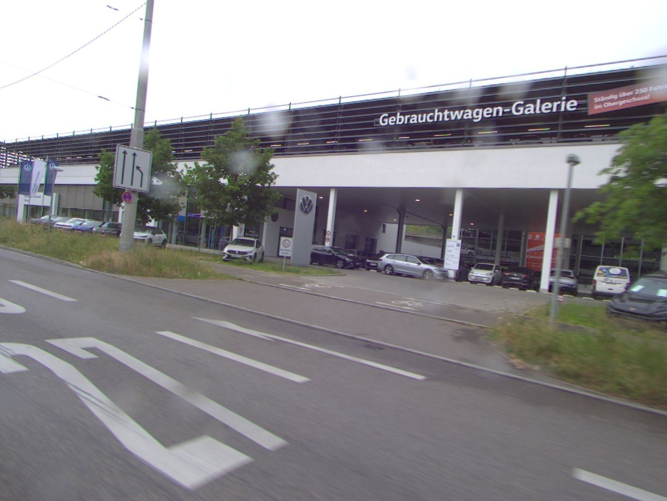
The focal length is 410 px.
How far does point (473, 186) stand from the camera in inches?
1041

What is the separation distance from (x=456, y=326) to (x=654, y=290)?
26.7 ft

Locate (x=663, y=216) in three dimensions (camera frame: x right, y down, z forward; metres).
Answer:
(5.79, -0.57, 6.92)

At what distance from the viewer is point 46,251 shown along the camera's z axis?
18096 mm

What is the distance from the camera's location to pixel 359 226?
5592cm

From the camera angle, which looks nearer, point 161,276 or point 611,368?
point 611,368

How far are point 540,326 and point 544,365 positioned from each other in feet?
3.63

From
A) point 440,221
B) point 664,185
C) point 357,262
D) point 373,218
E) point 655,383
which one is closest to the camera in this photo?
point 655,383

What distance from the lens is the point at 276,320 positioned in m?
9.58

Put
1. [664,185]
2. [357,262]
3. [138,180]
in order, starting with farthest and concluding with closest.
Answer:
[357,262]
[138,180]
[664,185]

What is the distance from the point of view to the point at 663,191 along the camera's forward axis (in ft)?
25.1

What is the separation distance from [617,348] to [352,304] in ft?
22.7

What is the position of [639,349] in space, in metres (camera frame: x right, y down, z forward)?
(5.55, 1.73, 7.12)

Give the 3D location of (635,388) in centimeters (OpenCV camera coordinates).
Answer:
(475, 208, 617)

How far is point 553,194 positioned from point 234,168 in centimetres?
1954

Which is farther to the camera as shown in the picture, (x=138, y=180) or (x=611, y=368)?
(x=138, y=180)

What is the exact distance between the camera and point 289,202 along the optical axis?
51103mm

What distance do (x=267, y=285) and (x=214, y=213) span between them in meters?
14.6

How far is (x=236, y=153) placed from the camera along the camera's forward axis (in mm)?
27469

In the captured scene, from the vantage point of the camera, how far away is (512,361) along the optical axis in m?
7.64

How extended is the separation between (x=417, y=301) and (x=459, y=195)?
15.0 meters

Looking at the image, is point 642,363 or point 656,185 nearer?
point 642,363

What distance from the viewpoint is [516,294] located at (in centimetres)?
2122
